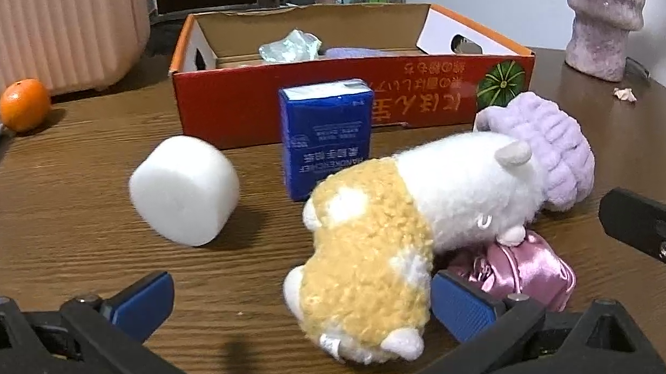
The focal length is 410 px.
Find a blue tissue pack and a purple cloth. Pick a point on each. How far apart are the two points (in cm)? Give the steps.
Blue tissue pack: at (328, 117), depth: about 23.5 cm
Purple cloth: at (535, 120), depth: about 25.1 cm
Difference across the image: about 15.0 cm
Depth difference = 25.1 - 23.5 = 1.6 cm
Straight-line distance = sqrt(difference across the image^2 + depth difference^2) = sqrt(15.0^2 + 1.6^2) = 15.1 cm
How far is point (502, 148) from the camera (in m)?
0.16
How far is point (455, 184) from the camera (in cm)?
16.7
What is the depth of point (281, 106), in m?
0.24
